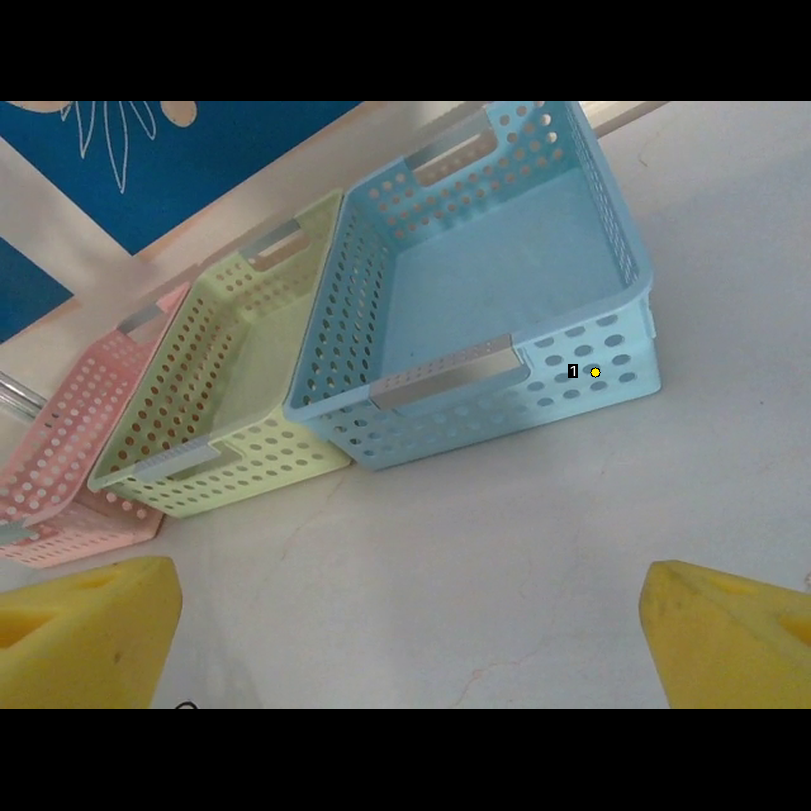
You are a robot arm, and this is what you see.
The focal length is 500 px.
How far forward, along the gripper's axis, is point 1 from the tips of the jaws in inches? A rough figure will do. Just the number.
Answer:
6
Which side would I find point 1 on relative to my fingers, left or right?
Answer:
right
